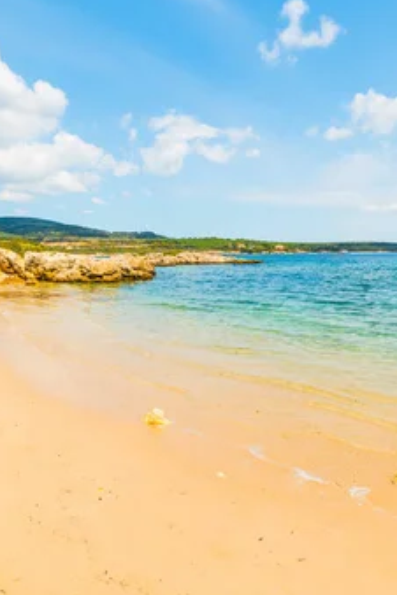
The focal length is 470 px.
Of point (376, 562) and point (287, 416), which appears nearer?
point (376, 562)

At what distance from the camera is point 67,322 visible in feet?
73.1

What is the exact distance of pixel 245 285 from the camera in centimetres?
4890

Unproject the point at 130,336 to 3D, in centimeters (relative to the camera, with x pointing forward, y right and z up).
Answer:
(1860, -258, -162)

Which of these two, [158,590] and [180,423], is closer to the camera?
[158,590]

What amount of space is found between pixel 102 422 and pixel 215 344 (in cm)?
860

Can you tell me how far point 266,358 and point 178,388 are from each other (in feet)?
13.8

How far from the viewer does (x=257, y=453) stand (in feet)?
22.8

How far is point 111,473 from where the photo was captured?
6171mm

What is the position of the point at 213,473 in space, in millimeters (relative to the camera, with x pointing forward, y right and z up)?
(6265, 209, -2454)

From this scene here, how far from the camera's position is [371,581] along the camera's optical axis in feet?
12.9

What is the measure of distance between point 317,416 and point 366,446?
1.53 m

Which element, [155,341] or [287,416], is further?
[155,341]

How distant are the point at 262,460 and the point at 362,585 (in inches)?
113

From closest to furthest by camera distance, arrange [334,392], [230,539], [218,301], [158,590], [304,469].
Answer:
[158,590] < [230,539] < [304,469] < [334,392] < [218,301]

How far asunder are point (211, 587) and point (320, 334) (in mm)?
15102

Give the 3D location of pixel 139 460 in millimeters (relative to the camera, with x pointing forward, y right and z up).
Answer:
(6603, -846, -2376)

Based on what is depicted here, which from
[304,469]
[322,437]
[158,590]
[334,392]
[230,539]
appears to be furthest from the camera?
[334,392]

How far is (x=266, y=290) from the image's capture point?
4199cm

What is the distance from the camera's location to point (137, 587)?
3839mm

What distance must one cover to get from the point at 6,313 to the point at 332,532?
74.1 feet

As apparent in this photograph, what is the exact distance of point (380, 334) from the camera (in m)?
17.6

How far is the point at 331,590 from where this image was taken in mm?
3808
